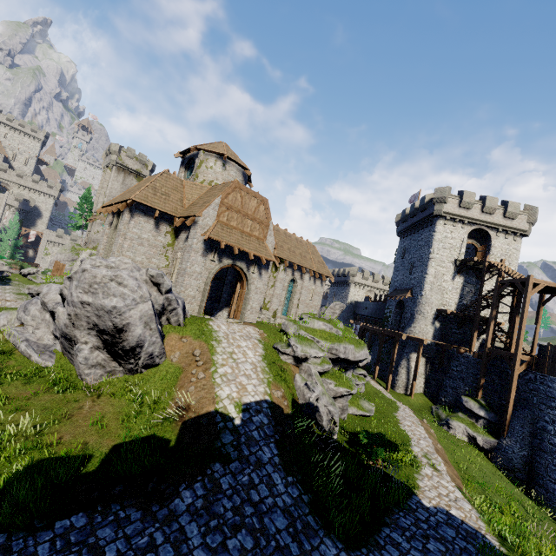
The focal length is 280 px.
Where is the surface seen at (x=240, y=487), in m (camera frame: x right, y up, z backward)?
(-1.06, -5.90, -7.81)

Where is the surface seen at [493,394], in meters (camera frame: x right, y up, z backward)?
(17.49, -9.50, -22.61)

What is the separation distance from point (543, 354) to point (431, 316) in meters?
9.10

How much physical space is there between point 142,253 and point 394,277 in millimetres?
33440

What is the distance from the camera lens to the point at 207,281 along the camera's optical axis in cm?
1745

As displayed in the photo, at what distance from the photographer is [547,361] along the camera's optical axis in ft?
63.5

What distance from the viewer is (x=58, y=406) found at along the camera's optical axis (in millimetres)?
10602

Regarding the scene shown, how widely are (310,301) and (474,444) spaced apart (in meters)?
17.7

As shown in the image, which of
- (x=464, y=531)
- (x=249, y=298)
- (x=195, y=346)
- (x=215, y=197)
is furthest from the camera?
(x=249, y=298)

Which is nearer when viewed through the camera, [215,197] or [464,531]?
[464,531]

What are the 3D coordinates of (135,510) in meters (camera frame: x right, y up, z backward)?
(-3.53, -5.78, -6.91)

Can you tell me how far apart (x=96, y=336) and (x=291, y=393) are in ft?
29.9

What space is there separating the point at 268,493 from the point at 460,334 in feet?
99.3

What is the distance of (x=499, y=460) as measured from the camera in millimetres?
18109

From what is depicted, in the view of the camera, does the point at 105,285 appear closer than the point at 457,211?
Yes

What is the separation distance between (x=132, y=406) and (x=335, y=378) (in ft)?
34.9

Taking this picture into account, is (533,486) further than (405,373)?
No

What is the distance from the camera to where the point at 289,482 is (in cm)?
859

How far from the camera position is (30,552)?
18.5 ft

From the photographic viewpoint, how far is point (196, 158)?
848 inches

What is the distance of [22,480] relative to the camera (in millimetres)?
7219

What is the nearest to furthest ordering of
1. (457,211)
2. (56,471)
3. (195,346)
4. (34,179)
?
(56,471) < (195,346) < (457,211) < (34,179)

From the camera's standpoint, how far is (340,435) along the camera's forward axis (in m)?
14.3
